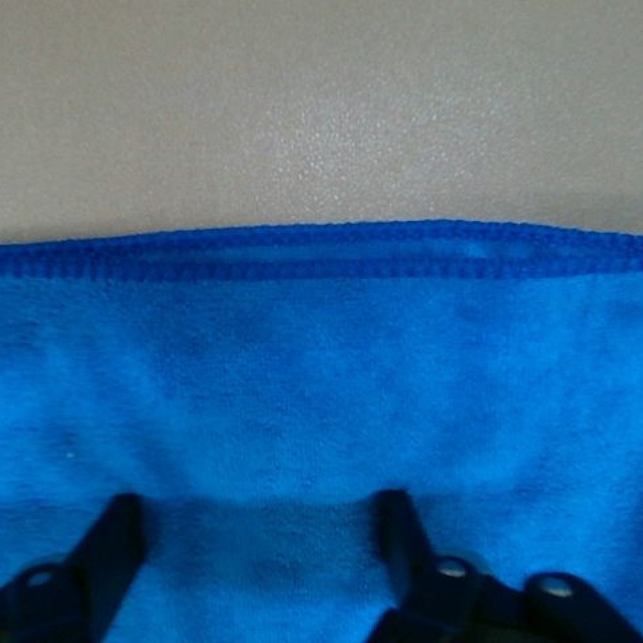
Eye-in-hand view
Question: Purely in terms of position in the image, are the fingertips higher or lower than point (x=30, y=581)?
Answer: The fingertips are higher in the image.

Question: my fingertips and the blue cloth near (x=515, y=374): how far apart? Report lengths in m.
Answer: The gap from the gripper tips to the blue cloth is around 0.087 meters.

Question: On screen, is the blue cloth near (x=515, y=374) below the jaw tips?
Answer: No.

